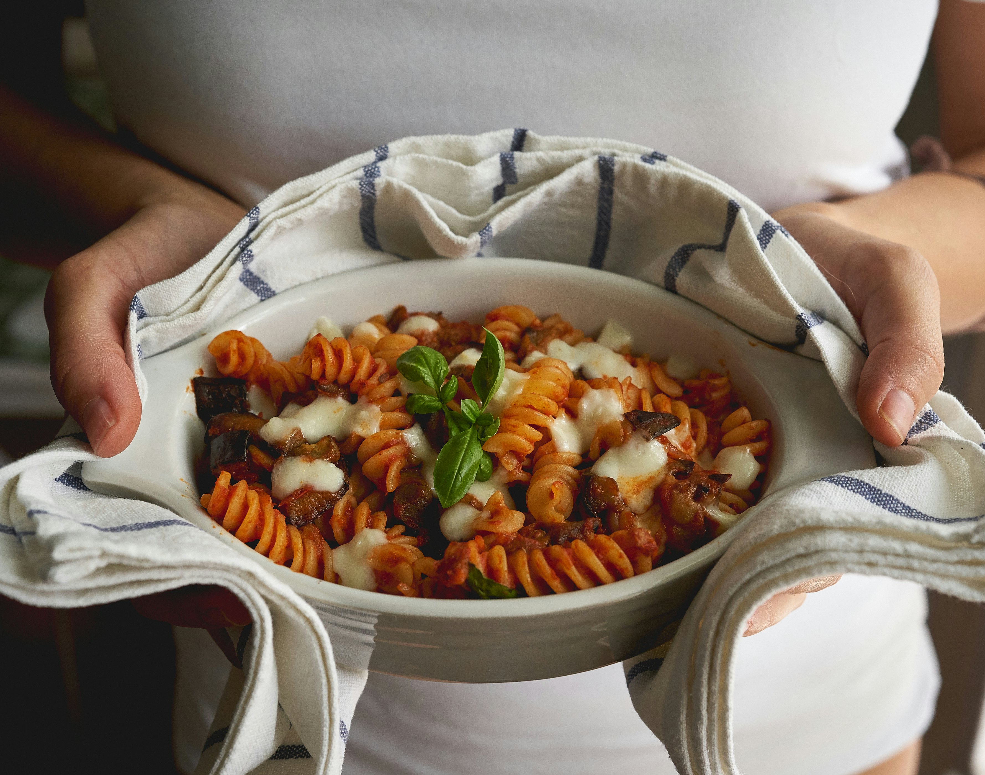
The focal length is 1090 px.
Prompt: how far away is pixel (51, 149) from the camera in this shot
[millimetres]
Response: The range from the camera to pixel (51, 149) is 558 mm.

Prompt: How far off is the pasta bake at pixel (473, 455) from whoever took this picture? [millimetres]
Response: The depth of the pasta bake at pixel (473, 455) is 385 mm.

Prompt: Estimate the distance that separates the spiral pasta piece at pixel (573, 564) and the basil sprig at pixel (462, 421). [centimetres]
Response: A straight line from the spiral pasta piece at pixel (573, 564) to the basil sprig at pixel (462, 421) would be 7.4 cm long.

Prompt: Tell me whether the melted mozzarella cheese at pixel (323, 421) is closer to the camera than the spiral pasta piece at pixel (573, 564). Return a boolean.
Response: false

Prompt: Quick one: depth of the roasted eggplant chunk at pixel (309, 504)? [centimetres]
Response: In this image, the depth of the roasted eggplant chunk at pixel (309, 504) is roughly 39.0 cm.

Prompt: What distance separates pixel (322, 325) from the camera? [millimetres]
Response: Pixel (322, 325) appears at a camera distance of 456 mm.

